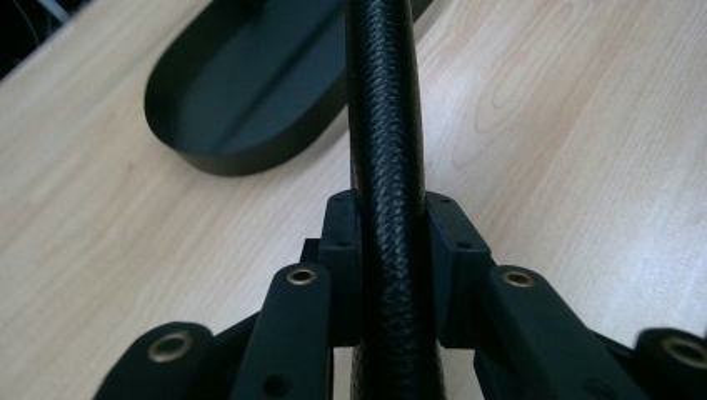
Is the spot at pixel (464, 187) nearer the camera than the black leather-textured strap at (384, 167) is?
No
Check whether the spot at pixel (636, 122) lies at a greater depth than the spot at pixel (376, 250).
Yes
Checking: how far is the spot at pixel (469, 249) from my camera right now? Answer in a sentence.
Along the camera's viewing axis, the spot at pixel (469, 249) is 7.6 centimetres out.
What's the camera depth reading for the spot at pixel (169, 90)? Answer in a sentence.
The spot at pixel (169, 90) has a depth from the camera of 29.3 centimetres.
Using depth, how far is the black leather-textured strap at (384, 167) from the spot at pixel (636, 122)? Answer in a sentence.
The straight-line distance between the black leather-textured strap at (384, 167) and the spot at pixel (636, 122) is 19.8 centimetres.
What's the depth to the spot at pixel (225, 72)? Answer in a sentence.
The spot at pixel (225, 72) has a depth from the camera of 30.8 centimetres.
